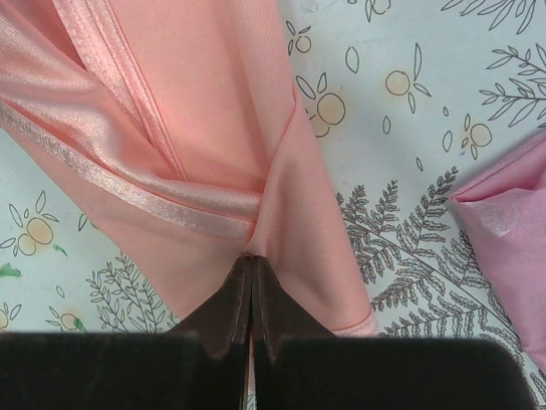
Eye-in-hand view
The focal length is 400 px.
Find the depth of pixel <440, 262>. In inches, please. Digits only.

5.9

Find the depth of the napkin at <186, 101>. In inches, please. Digits only.

5.6

Find the depth of pixel <504, 210>. In inches, please. Digits only.

4.9

Find the depth of pixel <3, 108>. In inches, please. Digits only.

4.8

Find the depth of pixel <140, 2>. In inches, please. Digits only.

5.4

